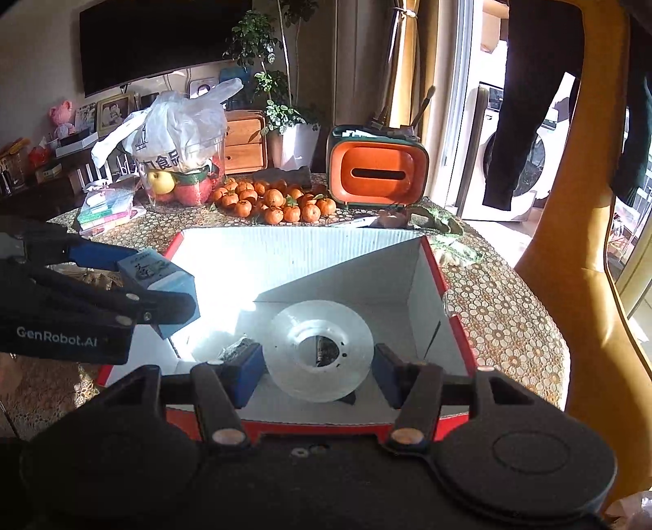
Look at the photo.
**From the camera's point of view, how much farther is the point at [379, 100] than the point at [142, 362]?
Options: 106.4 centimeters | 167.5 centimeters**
106.4 centimeters

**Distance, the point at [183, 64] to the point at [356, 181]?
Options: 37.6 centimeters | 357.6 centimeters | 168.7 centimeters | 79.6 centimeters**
168.7 centimeters

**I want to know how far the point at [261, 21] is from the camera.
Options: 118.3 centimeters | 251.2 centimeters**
118.3 centimeters

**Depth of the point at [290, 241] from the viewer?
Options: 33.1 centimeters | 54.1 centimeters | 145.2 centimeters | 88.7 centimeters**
33.1 centimeters

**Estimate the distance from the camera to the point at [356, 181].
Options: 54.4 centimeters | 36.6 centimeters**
54.4 centimeters

